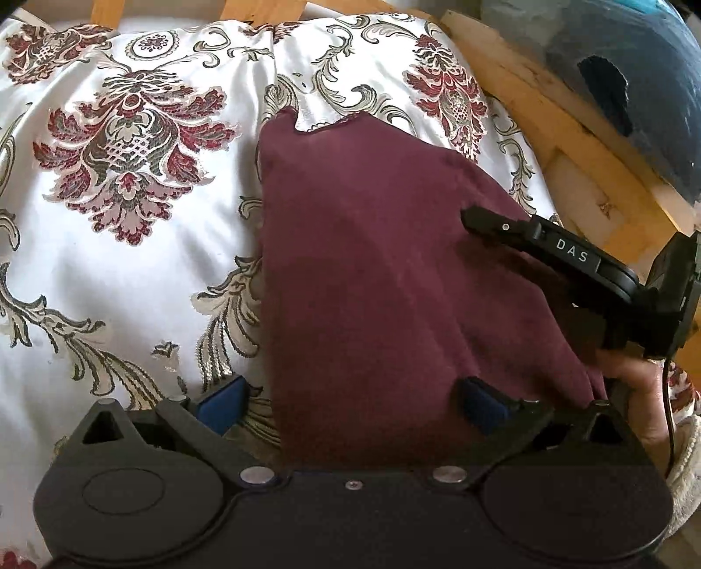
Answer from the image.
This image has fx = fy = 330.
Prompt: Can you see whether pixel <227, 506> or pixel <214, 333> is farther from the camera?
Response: pixel <214, 333>

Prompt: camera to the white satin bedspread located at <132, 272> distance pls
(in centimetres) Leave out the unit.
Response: 15.5

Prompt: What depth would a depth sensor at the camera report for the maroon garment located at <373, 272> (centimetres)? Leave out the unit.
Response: 16.7

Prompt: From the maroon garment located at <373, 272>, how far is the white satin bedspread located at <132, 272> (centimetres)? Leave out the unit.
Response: 13.5

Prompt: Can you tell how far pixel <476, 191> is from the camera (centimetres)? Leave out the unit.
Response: 25.5

